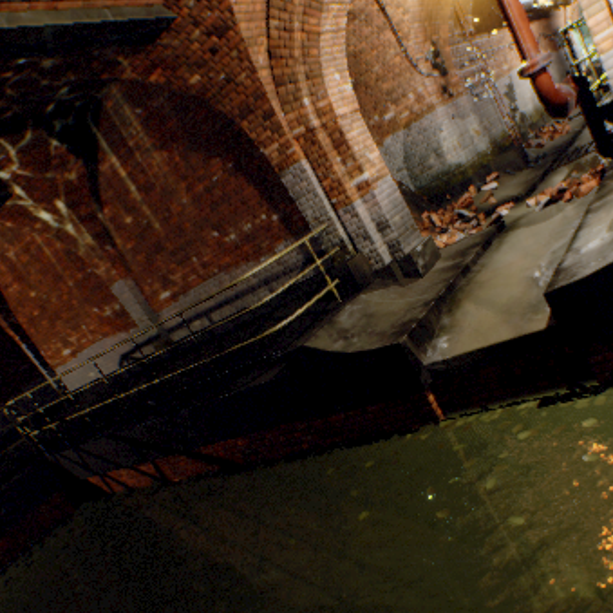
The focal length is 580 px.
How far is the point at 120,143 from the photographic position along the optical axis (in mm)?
10518

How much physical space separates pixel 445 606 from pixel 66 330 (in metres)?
10.4

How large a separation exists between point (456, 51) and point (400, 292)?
8.64 metres

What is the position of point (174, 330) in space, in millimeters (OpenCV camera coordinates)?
(-2591, 536, 11948)

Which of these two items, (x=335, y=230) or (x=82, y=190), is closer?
(x=335, y=230)

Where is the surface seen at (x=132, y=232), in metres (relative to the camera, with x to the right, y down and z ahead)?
(-3.15, -1.30, 11.32)

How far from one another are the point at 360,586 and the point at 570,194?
6.99 meters

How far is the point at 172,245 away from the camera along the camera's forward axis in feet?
35.8

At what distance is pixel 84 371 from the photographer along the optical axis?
14377 millimetres

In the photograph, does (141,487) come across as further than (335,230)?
Yes

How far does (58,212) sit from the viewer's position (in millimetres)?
11207

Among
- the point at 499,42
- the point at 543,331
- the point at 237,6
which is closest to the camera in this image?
the point at 543,331

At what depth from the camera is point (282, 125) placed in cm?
840

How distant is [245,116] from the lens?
858 centimetres

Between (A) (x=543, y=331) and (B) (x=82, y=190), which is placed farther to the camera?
(B) (x=82, y=190)

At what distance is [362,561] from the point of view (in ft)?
27.8

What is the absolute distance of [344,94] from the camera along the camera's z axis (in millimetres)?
8490

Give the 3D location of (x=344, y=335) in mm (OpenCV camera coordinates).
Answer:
(498, 387, 7188)

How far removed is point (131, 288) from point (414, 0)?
7.81 metres

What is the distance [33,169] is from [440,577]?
9.07 meters

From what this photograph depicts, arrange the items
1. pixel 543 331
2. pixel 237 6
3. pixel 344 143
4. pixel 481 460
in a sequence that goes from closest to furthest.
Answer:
pixel 543 331 < pixel 481 460 < pixel 237 6 < pixel 344 143

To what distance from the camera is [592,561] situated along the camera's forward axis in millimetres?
6482

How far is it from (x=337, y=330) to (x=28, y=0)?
447 centimetres
